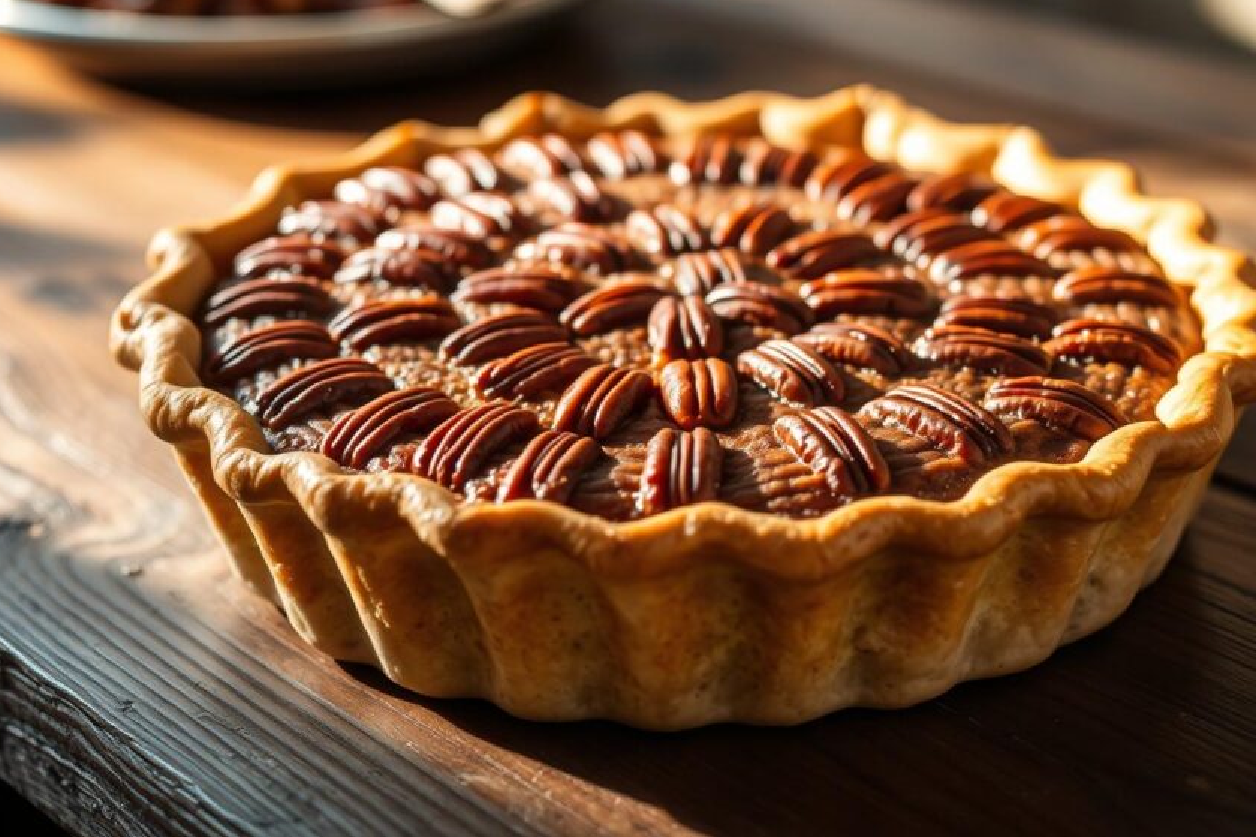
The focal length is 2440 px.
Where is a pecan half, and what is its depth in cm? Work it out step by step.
Location: (942, 421)
Edges: (870, 402), (1014, 446)
Apparent span = √((1014 − 870)² + (446 − 402)²) = 151 px
Actual span ≈ 3.1 cm
Distance = focal length × actual span / apparent span = 2440 × 3.1 / 151 = 50.1 cm
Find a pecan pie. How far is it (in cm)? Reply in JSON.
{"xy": [695, 402], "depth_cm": 50.4}
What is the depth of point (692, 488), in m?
0.476
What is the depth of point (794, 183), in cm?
61.5
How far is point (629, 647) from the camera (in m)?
0.475
